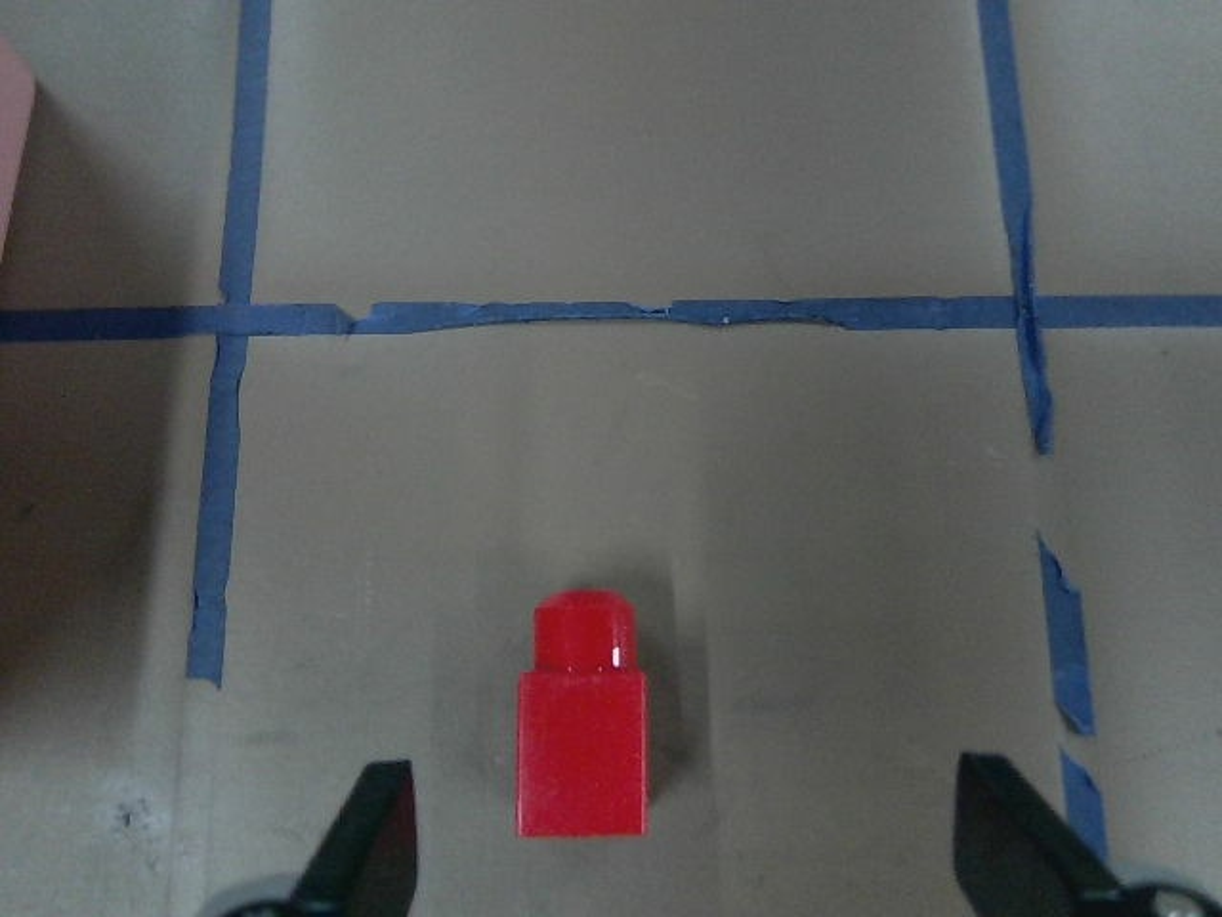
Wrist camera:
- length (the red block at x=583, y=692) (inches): 2.3
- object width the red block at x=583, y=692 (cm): 3.0
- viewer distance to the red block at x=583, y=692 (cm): 21.1
